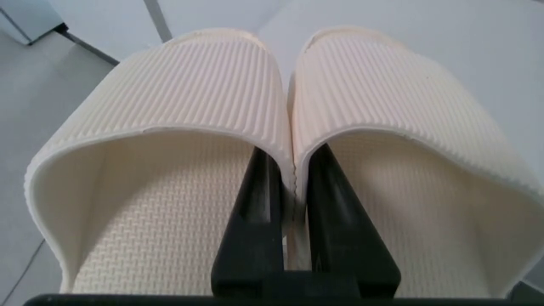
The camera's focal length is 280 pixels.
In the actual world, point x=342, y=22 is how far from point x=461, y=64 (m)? 0.168
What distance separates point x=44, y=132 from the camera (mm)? 1317
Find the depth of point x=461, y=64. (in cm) 34.8
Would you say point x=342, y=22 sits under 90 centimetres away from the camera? Yes.
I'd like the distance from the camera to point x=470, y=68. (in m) 0.345
